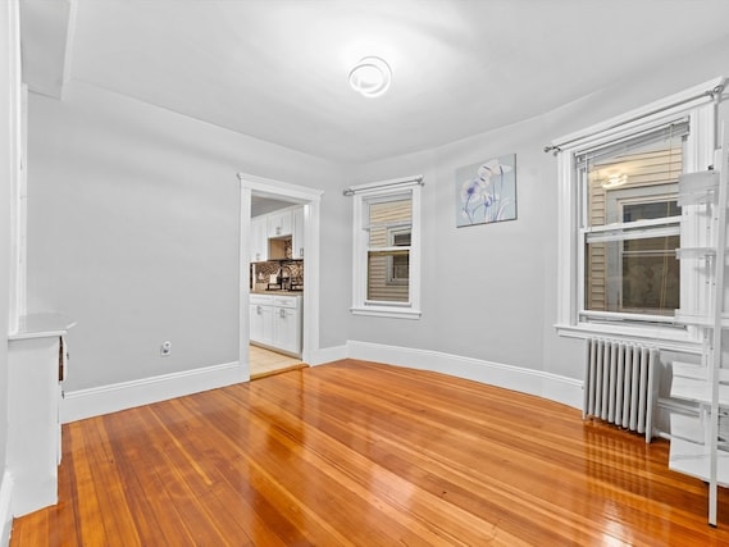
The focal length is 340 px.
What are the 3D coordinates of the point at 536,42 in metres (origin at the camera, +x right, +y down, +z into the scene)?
(1.14, -1.53, 2.22)

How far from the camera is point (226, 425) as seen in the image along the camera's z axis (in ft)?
8.62

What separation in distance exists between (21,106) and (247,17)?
1868 millimetres

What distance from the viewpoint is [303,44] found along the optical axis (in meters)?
2.25

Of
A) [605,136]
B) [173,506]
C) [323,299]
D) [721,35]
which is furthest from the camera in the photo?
[323,299]

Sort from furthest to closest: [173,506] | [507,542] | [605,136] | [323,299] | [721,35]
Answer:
1. [323,299]
2. [605,136]
3. [721,35]
4. [173,506]
5. [507,542]

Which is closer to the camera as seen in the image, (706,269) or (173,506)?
(173,506)

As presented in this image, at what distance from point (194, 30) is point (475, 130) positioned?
2646mm

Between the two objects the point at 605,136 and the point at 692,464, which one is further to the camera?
the point at 605,136

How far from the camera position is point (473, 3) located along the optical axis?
6.21ft

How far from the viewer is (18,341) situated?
171cm

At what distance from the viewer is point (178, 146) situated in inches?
130

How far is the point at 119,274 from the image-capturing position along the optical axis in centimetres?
299

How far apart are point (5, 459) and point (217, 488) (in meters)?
0.94

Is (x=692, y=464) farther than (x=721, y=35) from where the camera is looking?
No

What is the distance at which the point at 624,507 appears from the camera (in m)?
1.65

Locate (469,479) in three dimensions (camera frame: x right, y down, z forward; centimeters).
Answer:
(60, 116, 190)

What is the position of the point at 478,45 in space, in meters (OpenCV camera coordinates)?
(0.76, -1.52, 2.24)

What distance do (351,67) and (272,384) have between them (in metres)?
3.03

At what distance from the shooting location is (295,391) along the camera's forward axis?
3419 millimetres

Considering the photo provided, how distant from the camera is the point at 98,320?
2866 millimetres

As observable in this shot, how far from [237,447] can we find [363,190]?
336cm

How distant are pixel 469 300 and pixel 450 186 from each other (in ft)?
4.40
